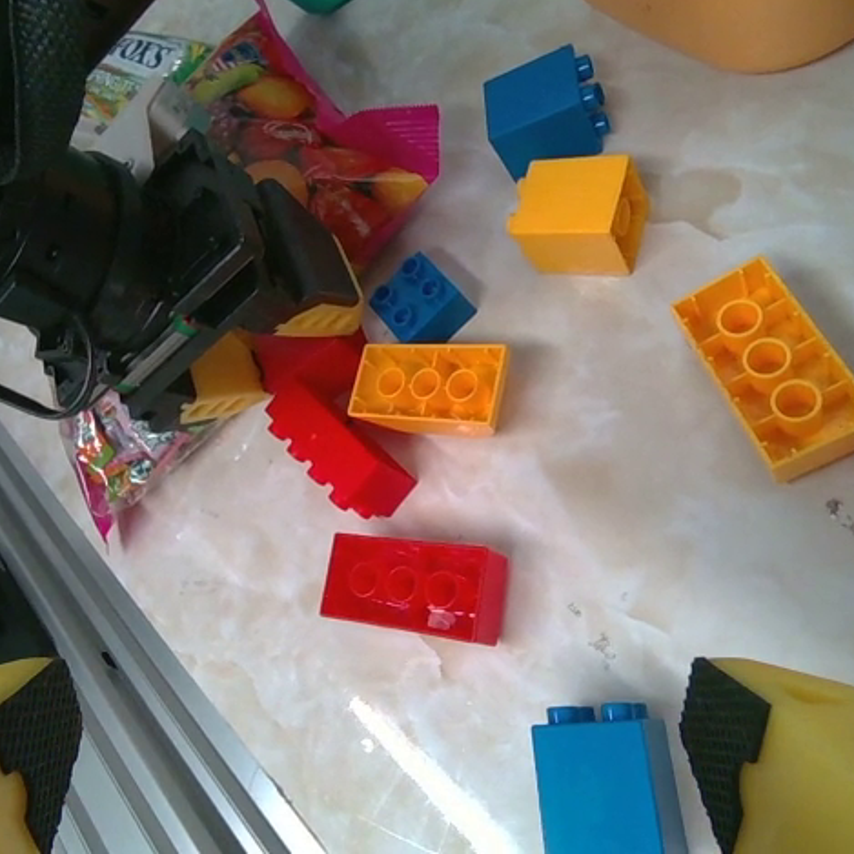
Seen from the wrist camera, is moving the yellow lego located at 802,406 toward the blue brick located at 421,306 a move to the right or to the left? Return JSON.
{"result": "left"}
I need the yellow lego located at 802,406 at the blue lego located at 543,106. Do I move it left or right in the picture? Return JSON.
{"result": "left"}
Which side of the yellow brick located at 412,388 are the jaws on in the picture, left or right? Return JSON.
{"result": "left"}
